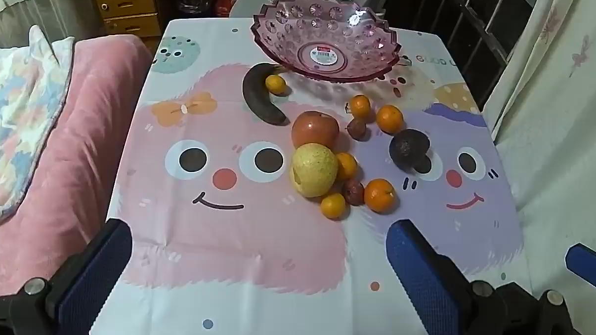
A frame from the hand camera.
Prompt: If the dark avocado got shoved away from the yellow pear, would it move to the right from the camera's view?
A) no
B) yes
Response: B)

Prompt: Starting at the dark avocado in the picture, which horizontal direction leads toward the blackened banana, right or left?
A) right
B) left
Response: B)

Prompt: Using the usual image convention with the origin at the top-left corner, which has a smaller row index: the yellow pear or the blackened banana?
A) the yellow pear
B) the blackened banana
Response: B)

